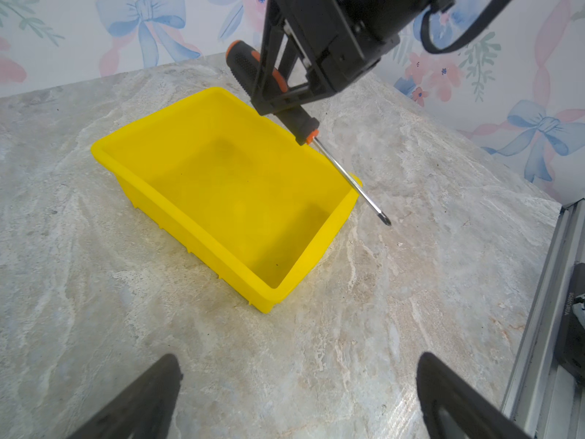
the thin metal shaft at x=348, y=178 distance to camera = 26.3 centimeters
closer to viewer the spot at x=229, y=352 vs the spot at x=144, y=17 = The spot at x=229, y=352
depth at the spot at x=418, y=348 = 27.1 centimeters
